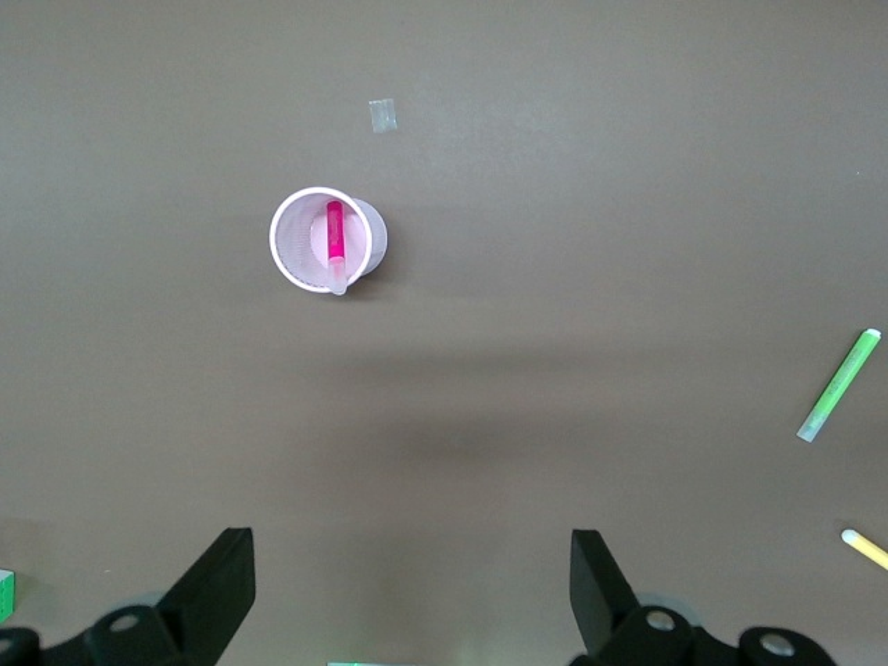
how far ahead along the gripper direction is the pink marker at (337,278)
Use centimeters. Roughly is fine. 31 cm
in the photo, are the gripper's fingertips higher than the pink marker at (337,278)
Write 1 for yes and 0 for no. 0
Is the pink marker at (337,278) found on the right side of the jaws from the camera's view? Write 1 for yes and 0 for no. 0
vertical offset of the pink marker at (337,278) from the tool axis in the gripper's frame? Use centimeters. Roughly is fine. 9 cm up
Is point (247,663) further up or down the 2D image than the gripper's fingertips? down
